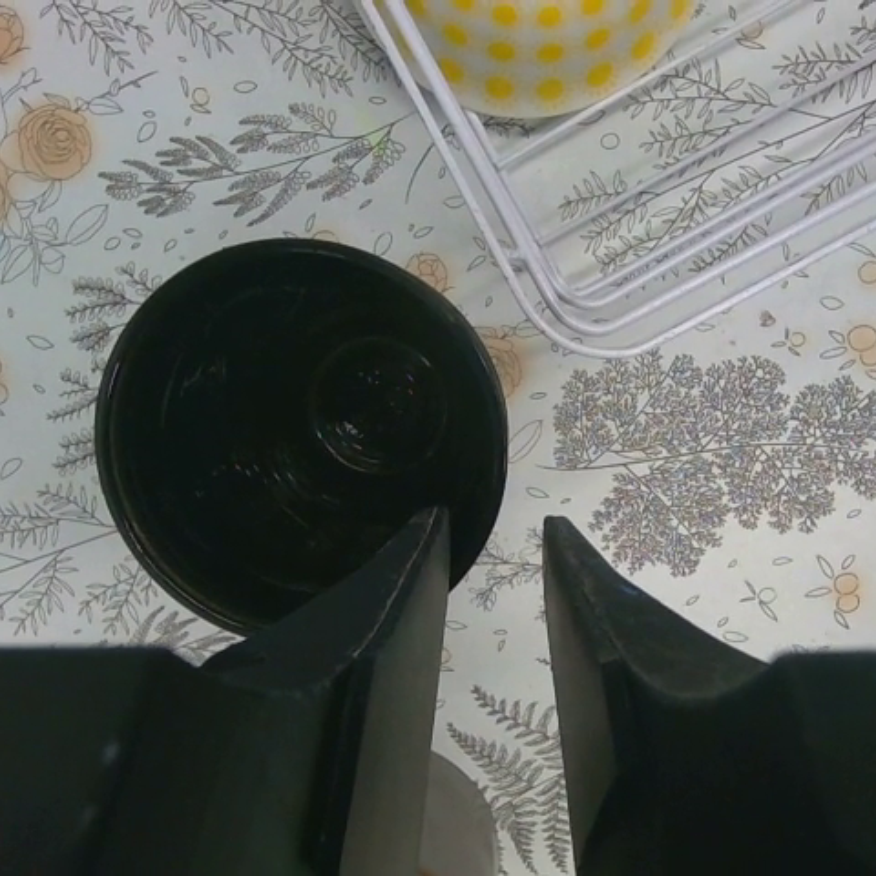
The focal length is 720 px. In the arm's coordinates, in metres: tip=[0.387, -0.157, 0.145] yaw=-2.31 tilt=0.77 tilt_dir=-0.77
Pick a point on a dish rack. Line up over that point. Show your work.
Dish rack: at (796, 123)
Where the gripper would land: (493, 522)
Gap right in the picture ≈ 0.110 m
Gap up in the picture ≈ 0.121 m
Picture right, in the arm's axes = (cos(yaw), sin(yaw)) = (cos(-2.31), sin(-2.31)) = (-0.674, -0.739)
Picture up, in the arm's axes = (-sin(yaw), cos(yaw)) = (0.739, -0.674)
Move = gap right × picture right + gap up × picture up = 0.110 × (-0.674, -0.739) + 0.121 × (0.739, -0.674) = (0.015, -0.163) m
New position = tip + move = (0.387, -0.157) + (0.015, -0.163) = (0.402, -0.320) m
Distance to move = √(0.015² + (-0.163)²) = 0.164 m
Lined up before the move (within 0.02 m)? 0.164 ≥ 0.02, so no
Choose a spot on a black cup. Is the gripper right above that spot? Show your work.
Black cup: at (298, 400)
Where the gripper would land: (493, 522)
Gap right in the picture ≈ -0.061 m
Gap up in the picture ≈ 0.024 m
Picture right, in the arm's axes = (cos(yaw), sin(yaw)) = (cos(-2.31), sin(-2.31)) = (-0.674, -0.739)
Picture up, in the arm's axes = (-sin(yaw), cos(yaw)) = (0.739, -0.674)
Move = gap right × picture right + gap up × picture up = -0.061 × (-0.674, -0.739) + 0.024 × (0.739, -0.674) = (0.059, 0.029) m
New position = tip + move = (0.387, -0.157) + (0.059, 0.029) = (0.446, -0.128) m
Distance to move = √(0.059² + 0.029²) = 0.066 m
Lined up (within 0.02 m)? 0.066 ≥ 0.02, so no
